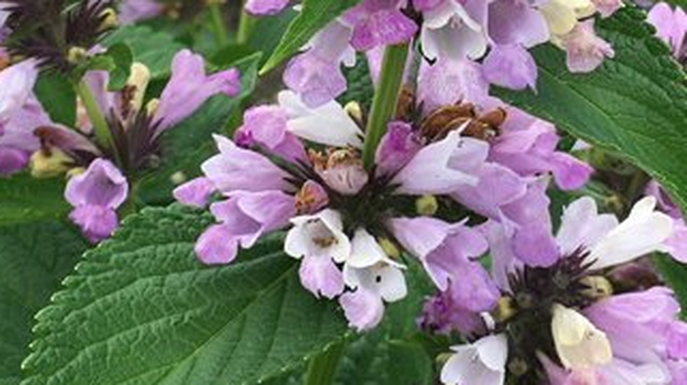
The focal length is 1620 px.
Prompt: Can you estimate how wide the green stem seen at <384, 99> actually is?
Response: Something like 0.005 m.

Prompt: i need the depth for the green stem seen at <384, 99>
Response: Approximately 0.365 m.

